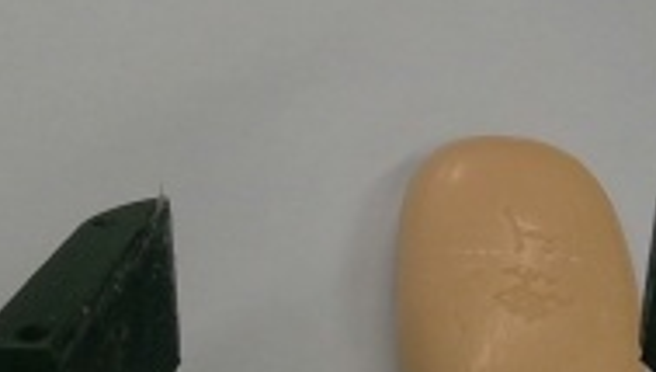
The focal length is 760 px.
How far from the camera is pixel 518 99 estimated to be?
235 mm

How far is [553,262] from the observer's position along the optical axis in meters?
0.17

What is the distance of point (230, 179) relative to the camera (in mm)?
212

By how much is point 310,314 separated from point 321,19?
108 mm

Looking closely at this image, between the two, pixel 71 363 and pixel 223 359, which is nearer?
pixel 71 363

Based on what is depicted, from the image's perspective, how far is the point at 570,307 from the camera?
167mm

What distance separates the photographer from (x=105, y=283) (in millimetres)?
78

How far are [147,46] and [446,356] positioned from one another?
0.459 feet

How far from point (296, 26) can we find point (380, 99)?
0.132 ft

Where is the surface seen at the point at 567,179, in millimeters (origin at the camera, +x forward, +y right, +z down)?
(189, 60, -2)

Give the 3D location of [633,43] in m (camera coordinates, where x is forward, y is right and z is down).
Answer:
(0.252, 0.102, -0.048)

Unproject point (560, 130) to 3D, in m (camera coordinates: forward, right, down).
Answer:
(0.228, 0.070, -0.017)

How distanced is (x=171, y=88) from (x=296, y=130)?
41 mm

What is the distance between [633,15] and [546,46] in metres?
0.04

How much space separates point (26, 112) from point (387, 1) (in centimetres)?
12.2

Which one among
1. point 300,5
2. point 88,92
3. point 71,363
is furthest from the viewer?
point 300,5

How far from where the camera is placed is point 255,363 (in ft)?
0.59

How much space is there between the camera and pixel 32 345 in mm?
66

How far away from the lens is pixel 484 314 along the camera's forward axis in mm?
166

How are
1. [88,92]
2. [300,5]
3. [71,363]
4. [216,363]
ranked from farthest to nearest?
[300,5] → [88,92] → [216,363] → [71,363]

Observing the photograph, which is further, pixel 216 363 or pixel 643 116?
pixel 643 116

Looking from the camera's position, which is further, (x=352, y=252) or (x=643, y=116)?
(x=643, y=116)

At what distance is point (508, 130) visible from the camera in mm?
227
